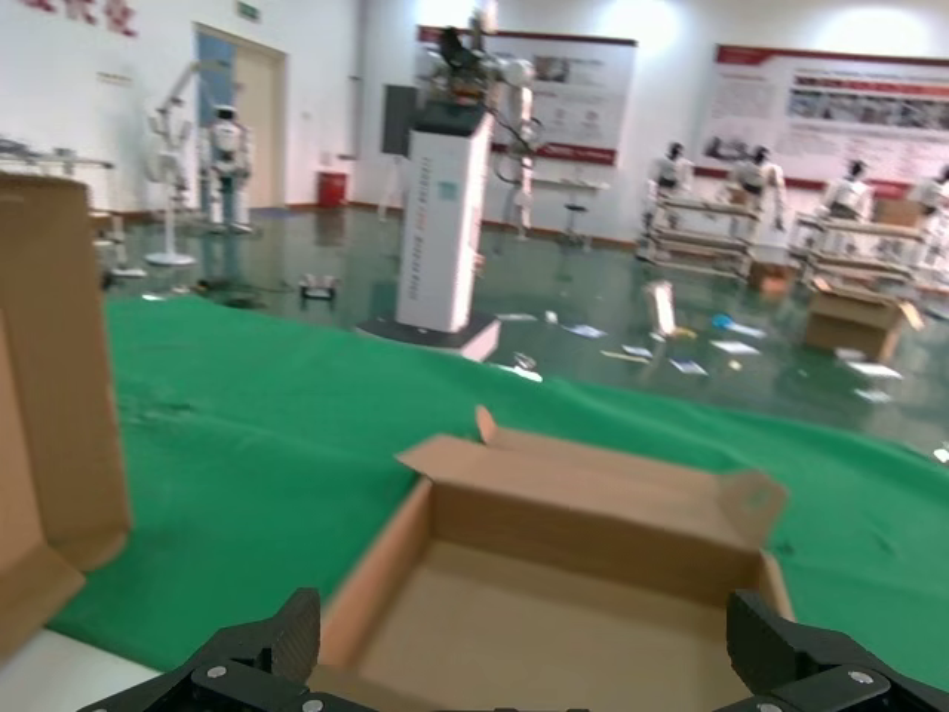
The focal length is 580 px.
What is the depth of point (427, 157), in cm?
236.9
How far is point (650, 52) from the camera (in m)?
5.80
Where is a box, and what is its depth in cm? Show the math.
Pixel: (579, 595)
Edges: (362, 559), (773, 559)
Size in pixels = 773 − 362 = 411 px
Actual size ≈ 26.5 cm
Depth = focal length × actual size ÷ size in pixels = 580 × 26.5 ÷ 411 = 37.4 cm
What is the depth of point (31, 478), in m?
0.36
